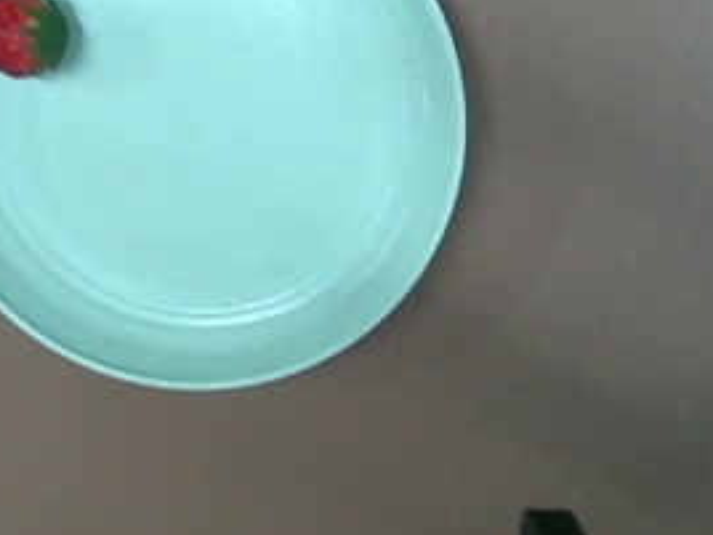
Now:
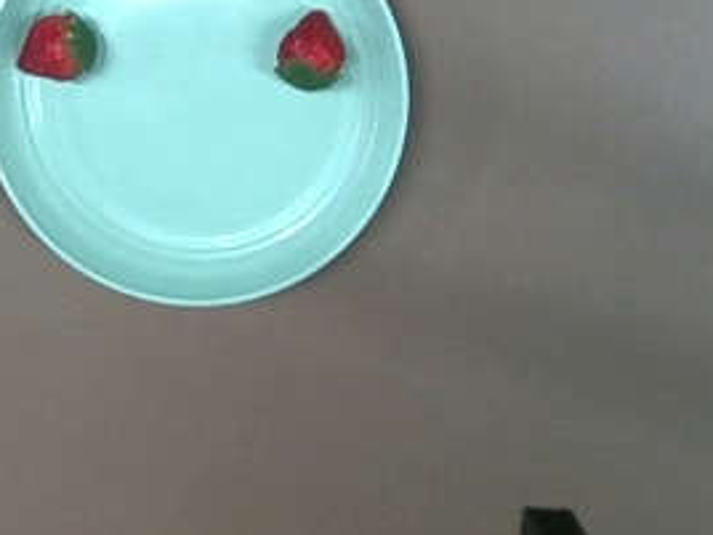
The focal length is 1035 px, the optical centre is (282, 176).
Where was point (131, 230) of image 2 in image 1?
[85, 271]
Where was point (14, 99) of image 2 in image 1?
out of view
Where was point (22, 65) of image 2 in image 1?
out of view
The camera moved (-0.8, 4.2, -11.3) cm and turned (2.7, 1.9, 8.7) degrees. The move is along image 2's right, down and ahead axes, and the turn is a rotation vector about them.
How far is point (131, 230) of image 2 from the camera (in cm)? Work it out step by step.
Same point in image 1: (85, 271)
Lens distortion: small
Without the rotation = (85, 271) rotated by (-2.7, -1.9, -8.7) degrees = (69, 353)
Parallax in y = 353 - 230 = 123 px
Pixels from centre = 353 - 176 = 177 px
Depth = (focal length × move down - pixels from centre × move ahead) / parallax = (1035 × 4.2 - 177 × (-11.3)) / 123 = (4347 - (-2000.1)) / 123 = 6347.1 / 123 = 51.6 cm
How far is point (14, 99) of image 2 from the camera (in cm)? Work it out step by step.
Same point in image 1: out of view, so can't triangulate
Depth ≈ 49.1 cm
